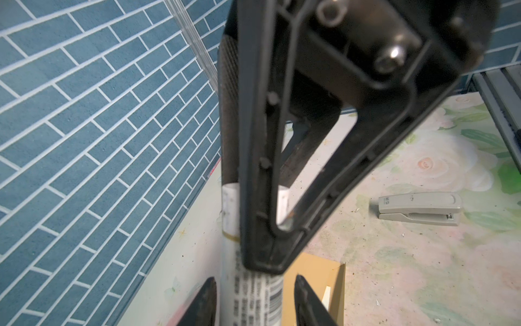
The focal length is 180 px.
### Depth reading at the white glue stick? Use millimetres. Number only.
61

